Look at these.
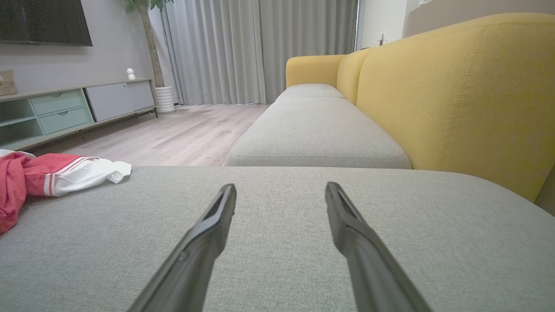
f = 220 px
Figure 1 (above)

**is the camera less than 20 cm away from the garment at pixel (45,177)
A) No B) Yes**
A

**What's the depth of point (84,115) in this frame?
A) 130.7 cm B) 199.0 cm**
B

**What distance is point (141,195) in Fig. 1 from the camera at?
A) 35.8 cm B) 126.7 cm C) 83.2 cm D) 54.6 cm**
A

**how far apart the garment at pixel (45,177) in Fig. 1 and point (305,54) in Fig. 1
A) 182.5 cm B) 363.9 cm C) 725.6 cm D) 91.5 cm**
B

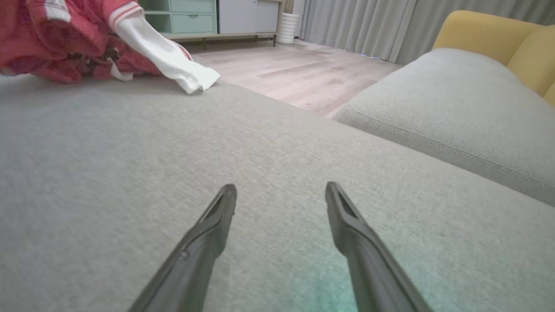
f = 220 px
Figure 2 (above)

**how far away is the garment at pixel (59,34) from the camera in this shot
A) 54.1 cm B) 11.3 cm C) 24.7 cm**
C

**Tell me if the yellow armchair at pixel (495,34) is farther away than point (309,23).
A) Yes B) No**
B

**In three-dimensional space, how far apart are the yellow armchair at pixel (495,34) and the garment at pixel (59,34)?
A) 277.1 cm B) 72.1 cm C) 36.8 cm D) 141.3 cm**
A

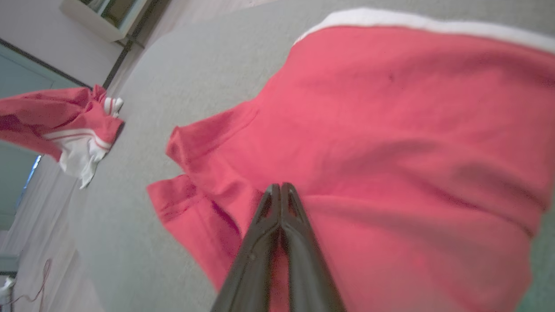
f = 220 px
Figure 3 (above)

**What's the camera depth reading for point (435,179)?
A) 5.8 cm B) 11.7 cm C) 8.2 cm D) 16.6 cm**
C

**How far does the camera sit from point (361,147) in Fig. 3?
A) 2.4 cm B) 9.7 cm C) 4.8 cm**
B

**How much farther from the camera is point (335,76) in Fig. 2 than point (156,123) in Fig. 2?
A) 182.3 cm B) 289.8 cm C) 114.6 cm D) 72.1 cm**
A

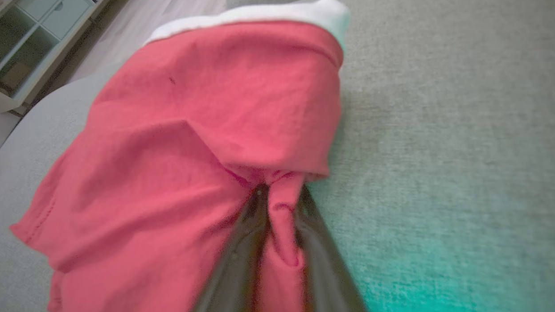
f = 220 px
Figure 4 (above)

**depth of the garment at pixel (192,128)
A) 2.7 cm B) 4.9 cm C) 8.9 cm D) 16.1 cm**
C

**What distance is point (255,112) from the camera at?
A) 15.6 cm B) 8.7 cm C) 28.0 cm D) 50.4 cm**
B

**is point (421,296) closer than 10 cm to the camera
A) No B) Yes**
B

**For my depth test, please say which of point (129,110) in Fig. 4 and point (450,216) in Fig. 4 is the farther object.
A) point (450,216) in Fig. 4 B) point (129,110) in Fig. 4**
B

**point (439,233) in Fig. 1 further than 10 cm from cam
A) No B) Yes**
B

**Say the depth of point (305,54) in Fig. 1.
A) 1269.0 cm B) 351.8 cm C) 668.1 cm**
B

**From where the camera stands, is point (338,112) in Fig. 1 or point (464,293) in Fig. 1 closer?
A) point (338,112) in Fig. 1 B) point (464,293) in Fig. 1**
B

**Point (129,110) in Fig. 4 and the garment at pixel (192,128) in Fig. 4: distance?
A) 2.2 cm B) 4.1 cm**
B

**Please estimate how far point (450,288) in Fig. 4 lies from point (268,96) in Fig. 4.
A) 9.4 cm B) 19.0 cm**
A

